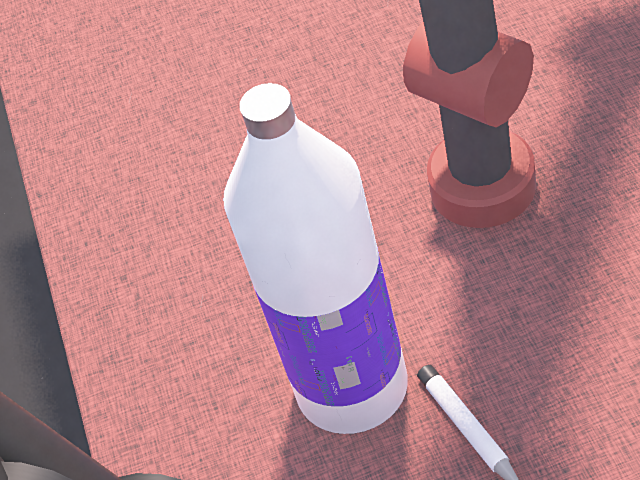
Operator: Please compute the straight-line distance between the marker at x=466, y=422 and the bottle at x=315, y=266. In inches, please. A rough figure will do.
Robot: 8 inches
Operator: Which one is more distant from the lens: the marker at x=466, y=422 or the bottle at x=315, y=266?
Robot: The marker
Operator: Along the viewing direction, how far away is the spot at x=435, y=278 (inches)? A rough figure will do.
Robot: 40 inches
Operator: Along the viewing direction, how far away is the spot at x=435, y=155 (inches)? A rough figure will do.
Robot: 41 inches
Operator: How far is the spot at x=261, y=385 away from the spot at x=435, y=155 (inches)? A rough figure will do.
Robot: 10 inches
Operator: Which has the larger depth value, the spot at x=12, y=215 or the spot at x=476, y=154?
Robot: The spot at x=12, y=215
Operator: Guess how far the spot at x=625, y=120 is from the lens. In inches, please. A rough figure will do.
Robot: 43 inches
